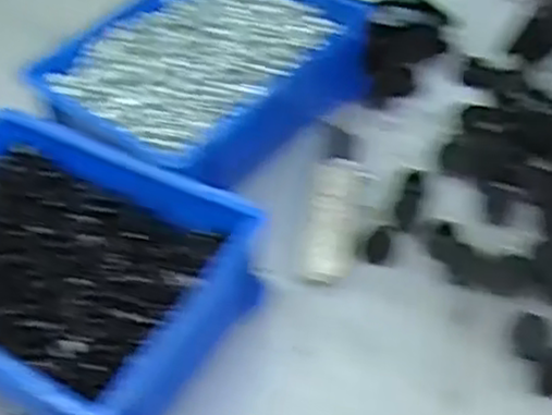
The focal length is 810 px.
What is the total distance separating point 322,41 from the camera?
54.2 cm

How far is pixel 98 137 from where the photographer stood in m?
0.478

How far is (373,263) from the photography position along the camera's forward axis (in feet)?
1.541

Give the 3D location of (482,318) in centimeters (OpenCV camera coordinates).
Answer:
(11.3, 6.1, 44.2)

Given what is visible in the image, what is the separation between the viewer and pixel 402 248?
475 millimetres

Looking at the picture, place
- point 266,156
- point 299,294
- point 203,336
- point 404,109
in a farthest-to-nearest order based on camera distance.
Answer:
point 404,109
point 266,156
point 299,294
point 203,336

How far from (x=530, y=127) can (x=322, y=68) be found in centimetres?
13.9

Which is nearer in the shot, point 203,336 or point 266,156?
point 203,336

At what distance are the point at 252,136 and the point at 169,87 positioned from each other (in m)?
0.061

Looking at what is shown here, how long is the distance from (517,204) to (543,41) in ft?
0.495

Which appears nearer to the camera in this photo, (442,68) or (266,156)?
(266,156)

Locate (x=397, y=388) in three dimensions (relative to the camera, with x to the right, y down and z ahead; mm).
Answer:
(64, 95, 422)

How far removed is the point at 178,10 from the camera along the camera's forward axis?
57.6cm

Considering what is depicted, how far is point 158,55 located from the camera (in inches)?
21.15

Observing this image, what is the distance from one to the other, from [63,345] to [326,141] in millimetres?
230

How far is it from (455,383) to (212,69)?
0.807ft

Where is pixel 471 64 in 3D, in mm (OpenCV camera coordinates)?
(138, -100, 584)

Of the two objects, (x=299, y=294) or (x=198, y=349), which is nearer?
(x=198, y=349)

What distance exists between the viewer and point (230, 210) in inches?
16.40

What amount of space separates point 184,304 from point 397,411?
12.5 cm

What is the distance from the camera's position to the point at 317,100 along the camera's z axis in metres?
0.540

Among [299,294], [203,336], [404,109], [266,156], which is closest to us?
[203,336]

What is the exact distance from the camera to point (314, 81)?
1.741 ft
